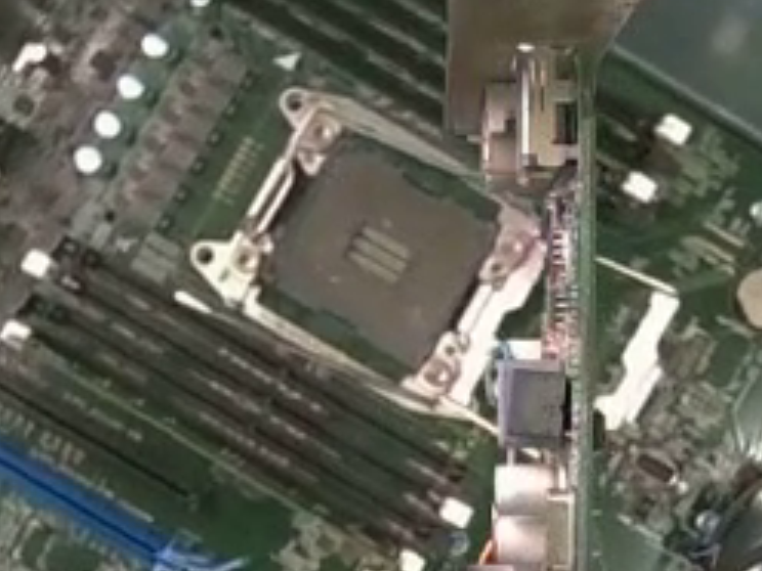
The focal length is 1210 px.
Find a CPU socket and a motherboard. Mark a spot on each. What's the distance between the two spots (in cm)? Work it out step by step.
CPU socket: at (367, 253), depth ≈ 38.1 cm
Motherboard: at (81, 551), depth ≈ 38.3 cm
Gap in the image plane ≈ 13.1 cm
Depth gap = 38.3 - 38.1 = 0.2 cm
Distance = sqrt(gap in the image plane^2 + depth gap^2) = sqrt(13.1^2 + 0.2^2) = 13.1 cm
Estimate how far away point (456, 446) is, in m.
0.384
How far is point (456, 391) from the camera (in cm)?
37.7
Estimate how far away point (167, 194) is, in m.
0.379
